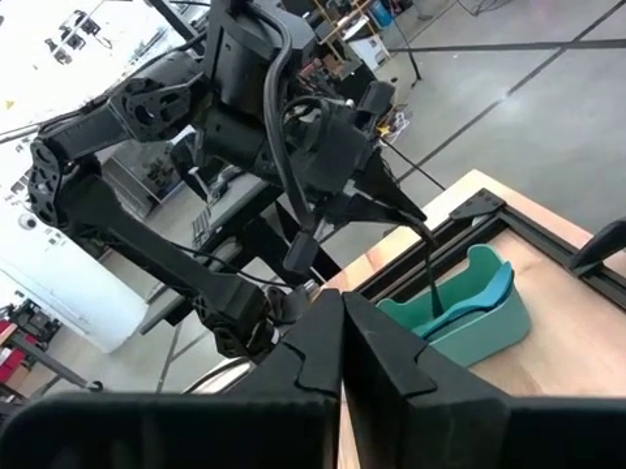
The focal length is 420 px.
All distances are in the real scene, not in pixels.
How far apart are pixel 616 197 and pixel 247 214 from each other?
56.87 inches

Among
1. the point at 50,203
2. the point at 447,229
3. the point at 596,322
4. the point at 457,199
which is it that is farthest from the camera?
the point at 457,199

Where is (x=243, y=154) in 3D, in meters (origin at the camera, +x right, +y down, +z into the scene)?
(-0.059, -0.068, 0.356)

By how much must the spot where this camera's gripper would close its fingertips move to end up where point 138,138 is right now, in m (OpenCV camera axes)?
(-0.161, -0.103, 0.259)

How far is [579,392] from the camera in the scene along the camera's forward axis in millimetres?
346

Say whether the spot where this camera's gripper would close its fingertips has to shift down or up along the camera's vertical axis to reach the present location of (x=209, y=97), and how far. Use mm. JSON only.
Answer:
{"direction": "up", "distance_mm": 131}

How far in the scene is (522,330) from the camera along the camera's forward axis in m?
0.411

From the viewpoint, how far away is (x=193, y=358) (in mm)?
2969

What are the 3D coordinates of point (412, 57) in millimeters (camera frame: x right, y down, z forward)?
(1081, -1919, 4624)

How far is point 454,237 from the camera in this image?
1.926 feet

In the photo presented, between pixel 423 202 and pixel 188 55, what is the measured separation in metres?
2.262

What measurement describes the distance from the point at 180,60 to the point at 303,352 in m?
0.354

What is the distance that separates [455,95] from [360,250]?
166.2cm

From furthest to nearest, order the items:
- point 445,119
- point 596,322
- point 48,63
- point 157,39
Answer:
1. point 157,39
2. point 48,63
3. point 445,119
4. point 596,322

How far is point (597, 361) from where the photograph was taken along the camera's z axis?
1.160ft

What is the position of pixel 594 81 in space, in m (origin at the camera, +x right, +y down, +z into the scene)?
(1.506, -0.822, 2.296)

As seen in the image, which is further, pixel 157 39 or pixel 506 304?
pixel 157 39

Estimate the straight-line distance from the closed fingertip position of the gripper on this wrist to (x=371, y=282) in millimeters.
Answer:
539

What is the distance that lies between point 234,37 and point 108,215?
32.8cm

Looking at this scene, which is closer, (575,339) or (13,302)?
(575,339)

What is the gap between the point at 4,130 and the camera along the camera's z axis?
360.0cm

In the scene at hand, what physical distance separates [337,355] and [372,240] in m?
2.492

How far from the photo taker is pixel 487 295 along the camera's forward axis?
41.0 centimetres

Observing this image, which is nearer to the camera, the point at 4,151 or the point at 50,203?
the point at 50,203

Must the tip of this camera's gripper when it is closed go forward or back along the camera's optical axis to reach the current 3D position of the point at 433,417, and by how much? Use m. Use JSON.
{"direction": "back", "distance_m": 0.059}

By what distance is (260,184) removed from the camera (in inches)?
39.75

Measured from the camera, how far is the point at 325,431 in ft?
0.115
